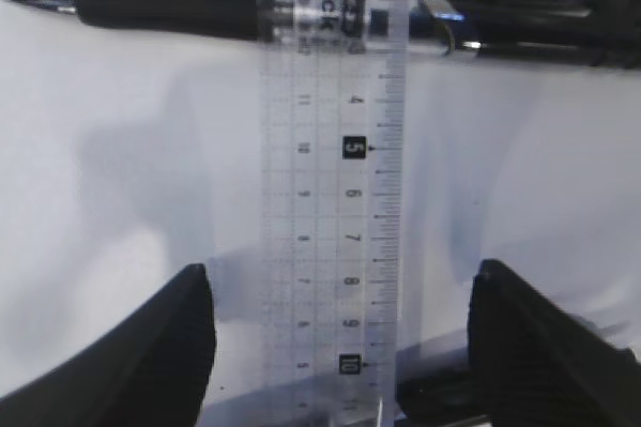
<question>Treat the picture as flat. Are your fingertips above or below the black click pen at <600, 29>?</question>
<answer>below</answer>
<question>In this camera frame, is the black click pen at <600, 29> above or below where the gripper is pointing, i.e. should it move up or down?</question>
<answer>up</answer>
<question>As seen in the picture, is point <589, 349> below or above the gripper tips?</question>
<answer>below</answer>
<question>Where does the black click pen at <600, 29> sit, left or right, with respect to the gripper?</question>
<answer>right</answer>
